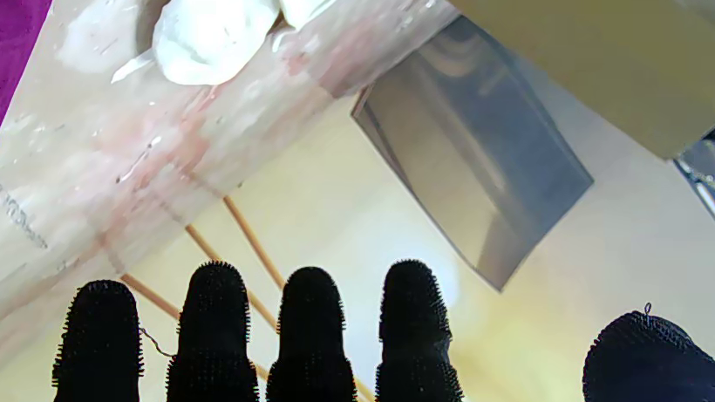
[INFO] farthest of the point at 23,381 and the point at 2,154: the point at 23,381
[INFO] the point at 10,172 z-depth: 20.3 centimetres
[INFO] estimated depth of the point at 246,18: 23.6 centimetres
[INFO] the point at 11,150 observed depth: 19.3 centimetres
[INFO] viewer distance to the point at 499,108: 90.1 centimetres
